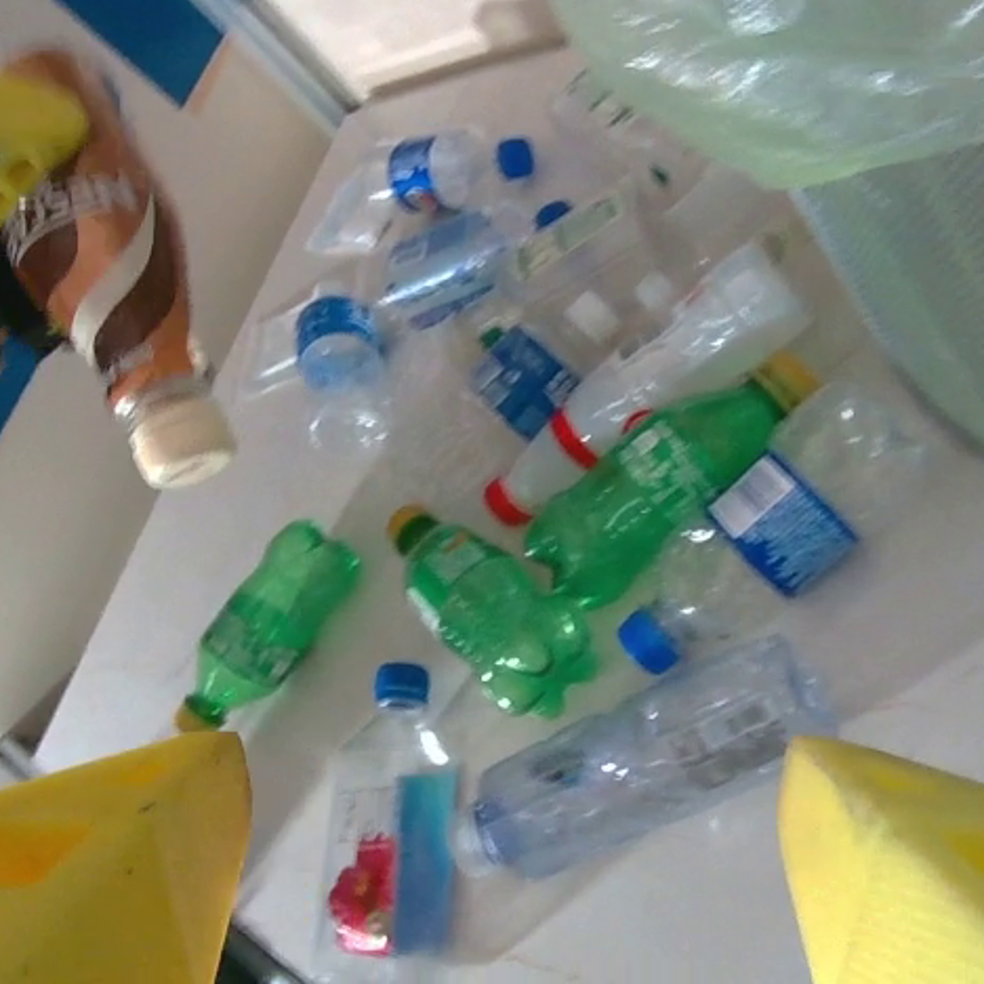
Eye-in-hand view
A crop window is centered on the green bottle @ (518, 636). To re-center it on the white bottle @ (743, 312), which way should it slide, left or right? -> right
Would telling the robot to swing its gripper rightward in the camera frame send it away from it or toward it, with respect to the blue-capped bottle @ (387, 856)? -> away from it
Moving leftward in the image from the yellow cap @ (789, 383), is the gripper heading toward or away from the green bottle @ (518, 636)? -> toward
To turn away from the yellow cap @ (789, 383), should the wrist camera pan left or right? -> left
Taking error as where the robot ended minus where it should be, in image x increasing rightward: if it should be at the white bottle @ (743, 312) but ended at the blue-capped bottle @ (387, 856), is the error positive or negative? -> negative
